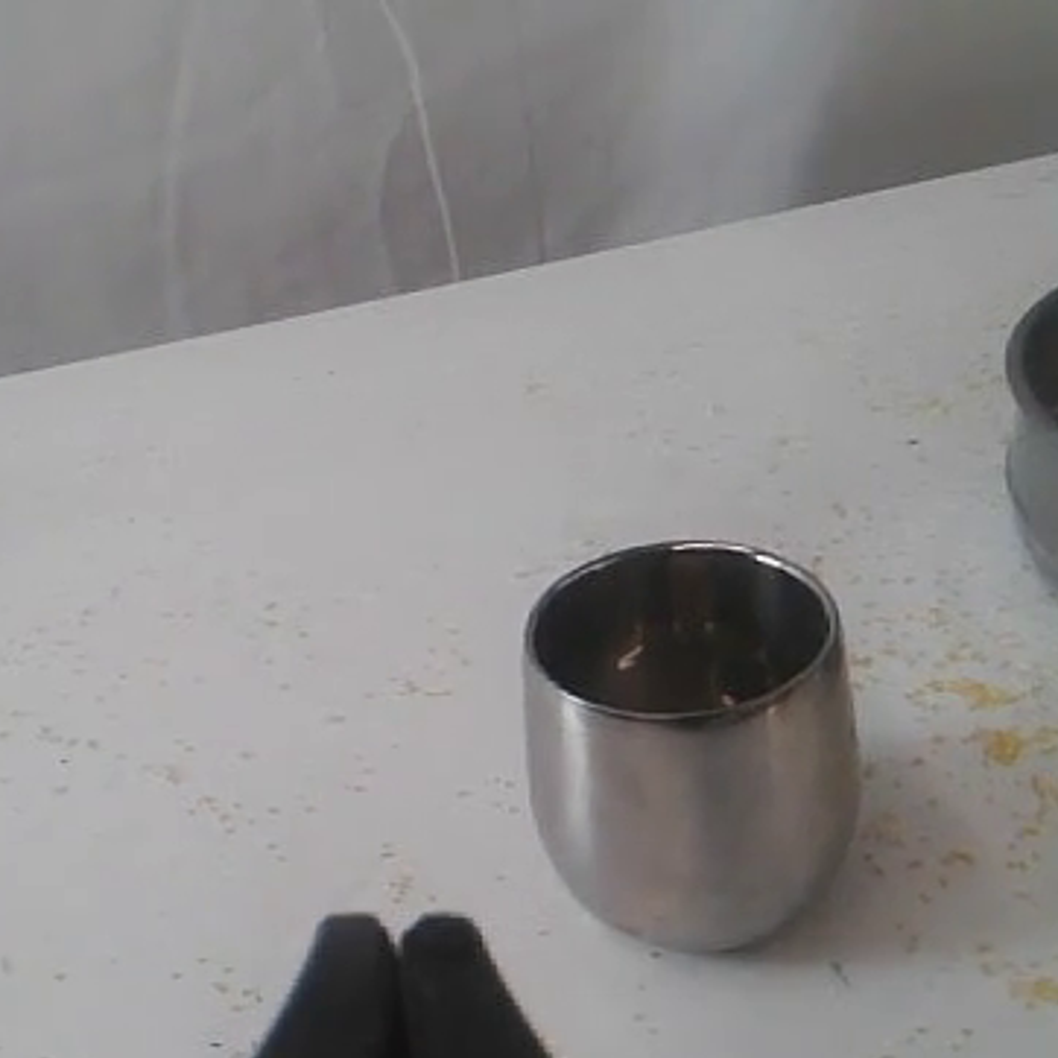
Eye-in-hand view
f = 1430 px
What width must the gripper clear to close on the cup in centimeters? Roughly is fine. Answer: 7 cm
